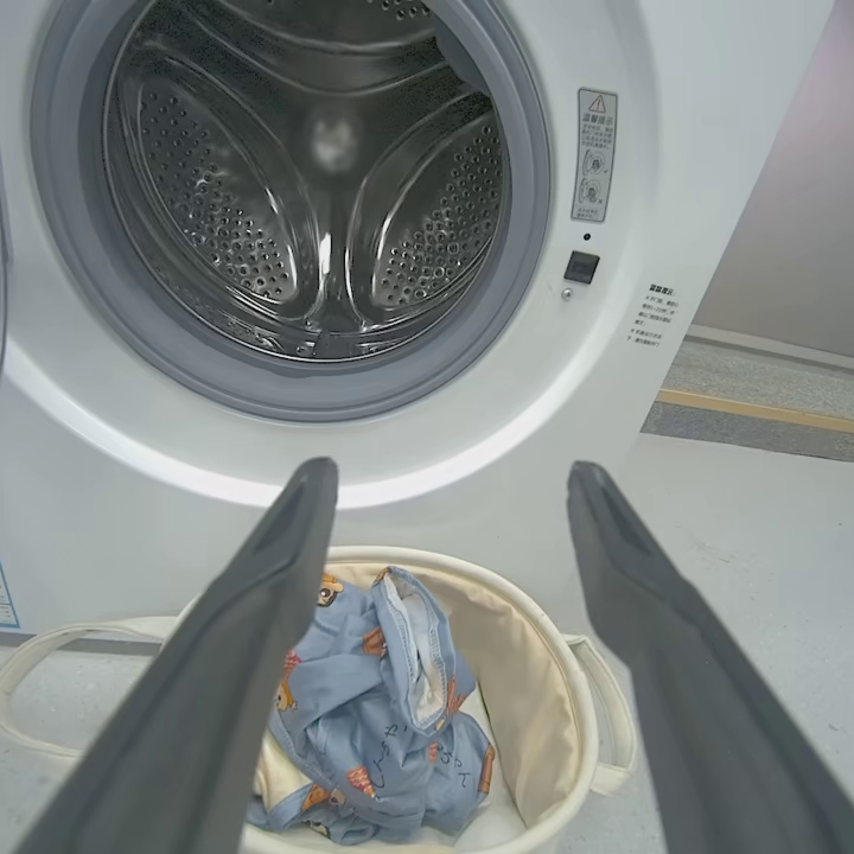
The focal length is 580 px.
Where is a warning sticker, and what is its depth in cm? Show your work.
Position in the image: (597, 102)
Opposite edges: (590, 221), (598, 92)
Apparent size = sqrt((598 - 590)^2 + (221 - 92)^2) = 129 px
Real size ≈ 8.0 cm
Distance from the camera = focal length * real size / apparent size = 580 * 8.0 / 129 = 36.0 cm
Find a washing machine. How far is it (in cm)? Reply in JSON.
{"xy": [243, 235], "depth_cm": 70.4}
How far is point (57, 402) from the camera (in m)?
0.426
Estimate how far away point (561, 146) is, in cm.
37.5
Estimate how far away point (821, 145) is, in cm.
122.2
